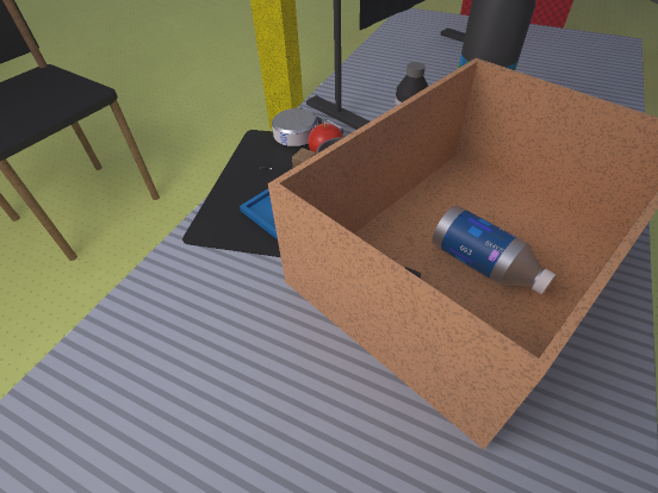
the bottle at (x=490, y=250)-the can at (x=293, y=126) closer to camera: bottle
point (x=113, y=251) z-depth (mm): 1502
depth of point (x=253, y=310) (mm): 531
closer to viewer point (x=352, y=48) vs point (x=485, y=37): point (x=485, y=37)
camera range to point (x=483, y=51) (mm): 614
